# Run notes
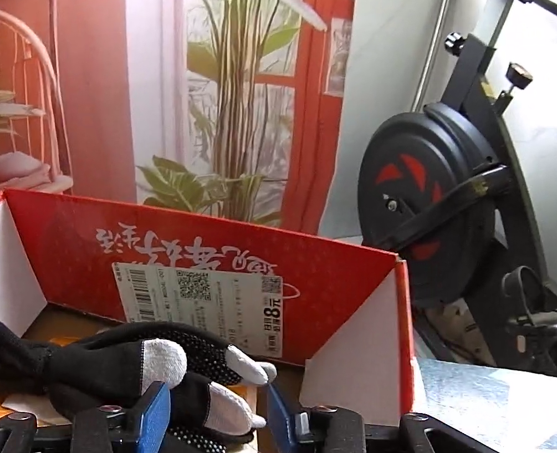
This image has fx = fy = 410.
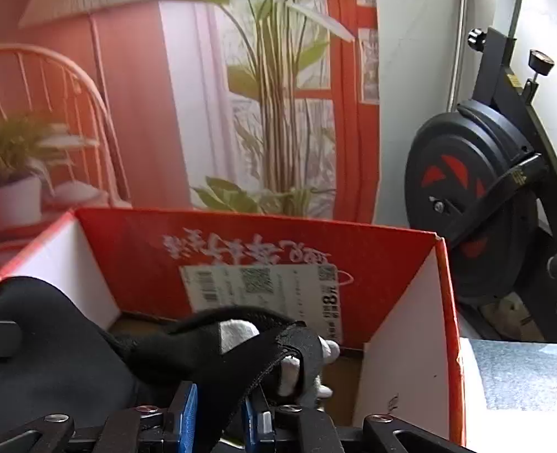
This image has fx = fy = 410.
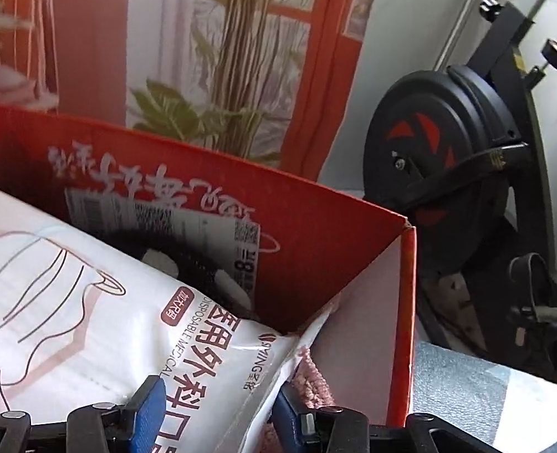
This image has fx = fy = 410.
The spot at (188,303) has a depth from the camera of 16 centimetres.
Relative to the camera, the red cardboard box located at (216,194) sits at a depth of 21 centimetres.
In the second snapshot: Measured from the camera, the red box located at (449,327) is 20 centimetres away.
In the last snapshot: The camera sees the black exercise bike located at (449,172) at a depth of 79 centimetres.
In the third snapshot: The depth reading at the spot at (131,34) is 55 centimetres.
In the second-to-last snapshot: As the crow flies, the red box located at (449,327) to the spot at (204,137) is 59 centimetres.
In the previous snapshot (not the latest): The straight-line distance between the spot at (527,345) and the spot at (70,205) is 73 centimetres.
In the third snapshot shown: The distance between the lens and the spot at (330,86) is 70 centimetres.
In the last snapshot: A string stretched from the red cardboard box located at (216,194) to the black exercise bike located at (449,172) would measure 70 centimetres.
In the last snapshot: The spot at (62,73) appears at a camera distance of 55 centimetres.
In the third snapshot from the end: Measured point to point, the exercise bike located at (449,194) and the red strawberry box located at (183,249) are 70 centimetres apart.
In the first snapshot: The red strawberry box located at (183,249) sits 28 centimetres from the camera.
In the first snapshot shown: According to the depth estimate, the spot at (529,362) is 49 centimetres from the camera.
